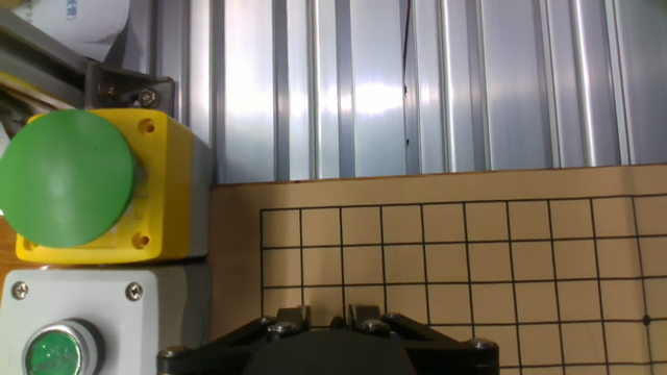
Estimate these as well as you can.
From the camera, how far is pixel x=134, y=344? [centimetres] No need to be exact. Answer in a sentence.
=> Pixel x=134, y=344 has a depth from the camera of 20 centimetres.
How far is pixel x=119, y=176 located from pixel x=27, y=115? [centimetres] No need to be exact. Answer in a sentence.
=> The estimated distance from pixel x=27, y=115 to pixel x=119, y=176 is 10 centimetres.
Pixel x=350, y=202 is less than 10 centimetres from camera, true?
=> No
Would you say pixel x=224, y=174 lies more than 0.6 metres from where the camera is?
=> No
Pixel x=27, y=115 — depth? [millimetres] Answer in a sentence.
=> From the lens, pixel x=27, y=115 is about 251 millimetres away.
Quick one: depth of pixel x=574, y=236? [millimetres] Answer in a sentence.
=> Relative to the camera, pixel x=574, y=236 sits at a depth of 263 millimetres.
